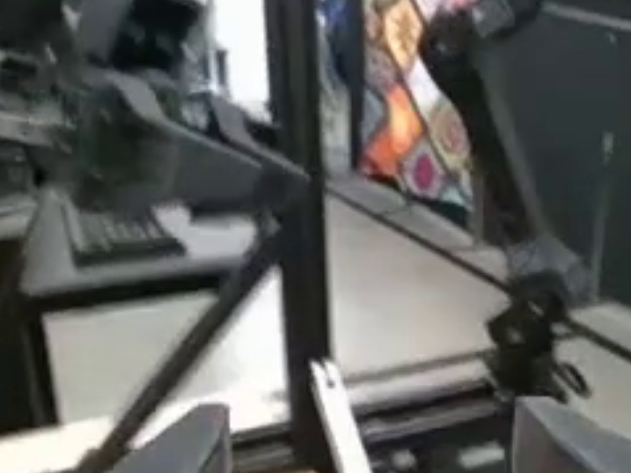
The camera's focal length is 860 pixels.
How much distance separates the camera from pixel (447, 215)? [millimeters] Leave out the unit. 4310
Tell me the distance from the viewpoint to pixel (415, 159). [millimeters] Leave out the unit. 4448
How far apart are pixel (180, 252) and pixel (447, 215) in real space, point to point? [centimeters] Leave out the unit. 323.4
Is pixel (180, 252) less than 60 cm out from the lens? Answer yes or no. no
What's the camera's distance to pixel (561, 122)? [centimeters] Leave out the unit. 343.5
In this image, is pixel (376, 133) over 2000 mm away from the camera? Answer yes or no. yes
